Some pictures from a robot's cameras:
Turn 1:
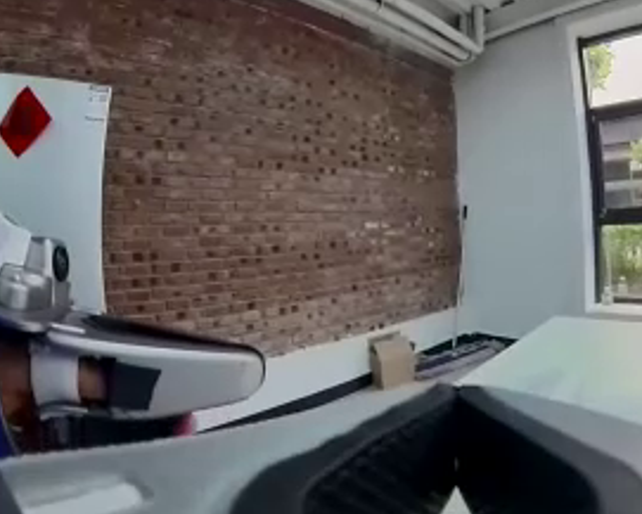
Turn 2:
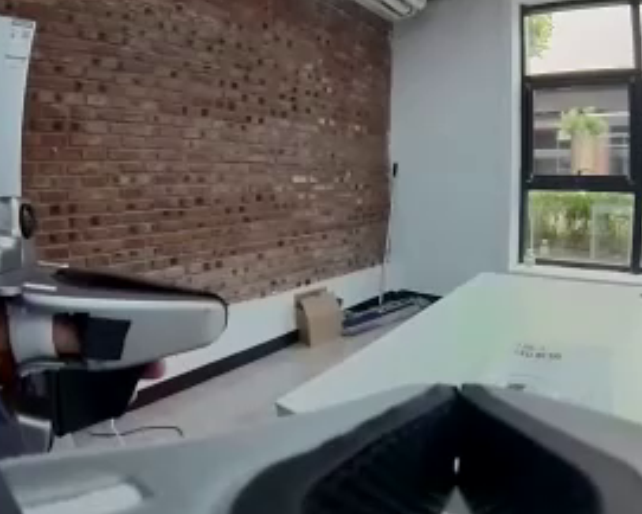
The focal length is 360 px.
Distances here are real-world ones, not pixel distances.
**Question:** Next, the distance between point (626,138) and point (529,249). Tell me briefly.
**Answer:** Around 1.19 m.

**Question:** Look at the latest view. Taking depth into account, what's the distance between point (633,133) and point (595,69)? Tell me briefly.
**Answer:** I get 0.60 m.

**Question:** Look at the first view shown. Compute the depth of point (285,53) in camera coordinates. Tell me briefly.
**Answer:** Maybe 2.09 m.

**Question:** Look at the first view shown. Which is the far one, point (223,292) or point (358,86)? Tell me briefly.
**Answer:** Point (358,86) is further away.

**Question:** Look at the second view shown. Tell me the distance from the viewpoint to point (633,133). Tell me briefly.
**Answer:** Maybe 1.76 m.

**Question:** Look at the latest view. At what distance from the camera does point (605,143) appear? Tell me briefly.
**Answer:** Maybe 1.95 m.

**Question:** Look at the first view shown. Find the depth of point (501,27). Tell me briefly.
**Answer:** Estimated at 2.32 m.

